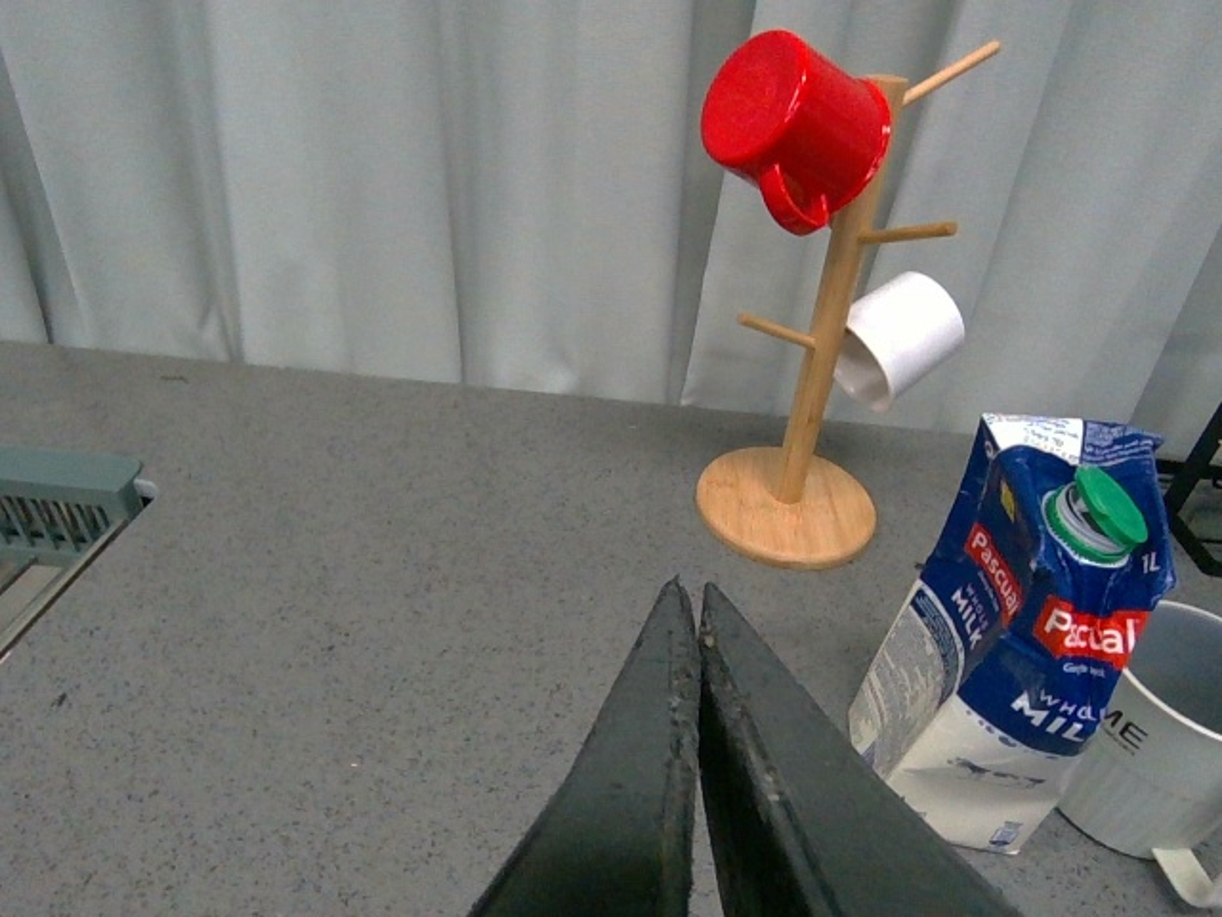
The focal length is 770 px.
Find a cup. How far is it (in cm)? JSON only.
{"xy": [795, 125], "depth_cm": 35.0}
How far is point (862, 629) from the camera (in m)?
0.473
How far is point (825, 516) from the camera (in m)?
0.544
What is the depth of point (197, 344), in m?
0.690
